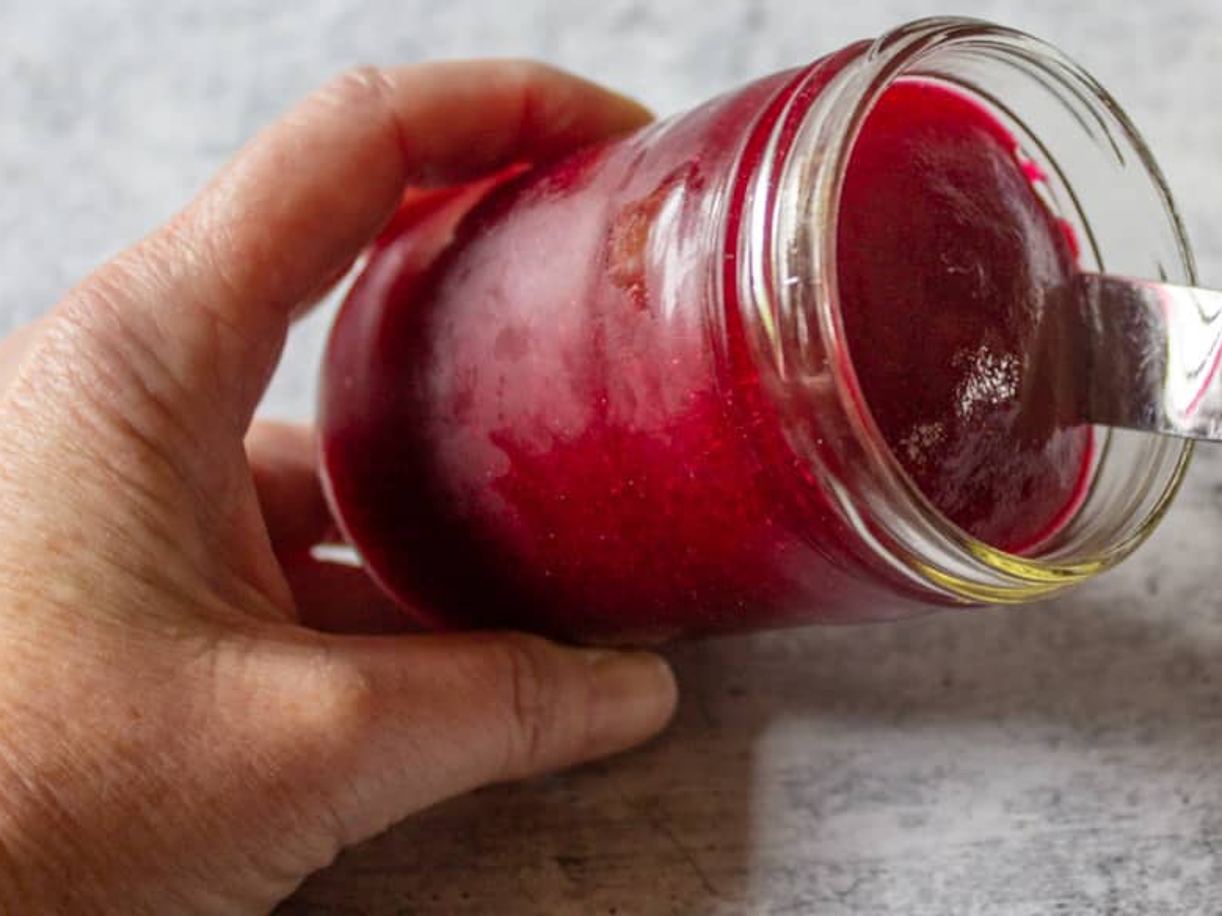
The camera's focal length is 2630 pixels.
Prompt: What's the biggest dimension of the glass jar (centimetres)? Tell me briefly.
Response: around 11.2 cm

Prompt: Width across the glass jar, please. (in centimetres) Tell me briefly.
Response: Close to 6.4 cm.

Prompt: Planning a pinch grasp on the jar rim: how wide is it (centimetres)? Tell me briefly.
Response: 6.7 cm

Prompt: Between the glass jar seen at (703, 372) and the jar rim seen at (822, 339), how far is it (centimetres)? Answer in a sentence.
Response: It comes to 1.9 cm.

Prompt: Camera-to-jar rim range (centimetres)? Tell me briefly.
Response: Maybe 30.1 cm.

